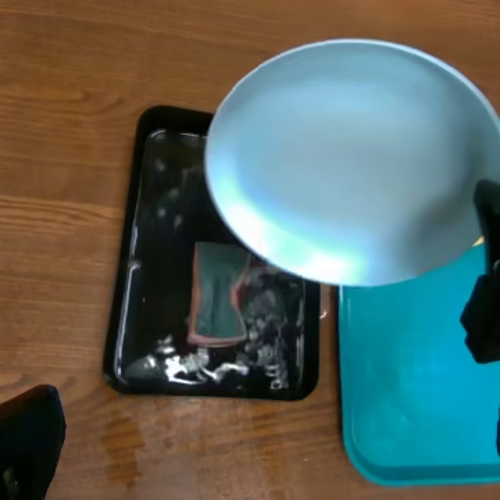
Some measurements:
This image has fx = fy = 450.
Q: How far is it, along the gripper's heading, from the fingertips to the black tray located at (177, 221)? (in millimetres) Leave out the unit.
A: 338
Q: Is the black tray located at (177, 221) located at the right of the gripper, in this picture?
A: No
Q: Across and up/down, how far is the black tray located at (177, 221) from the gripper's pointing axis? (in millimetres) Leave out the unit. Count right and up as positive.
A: (-103, -96)
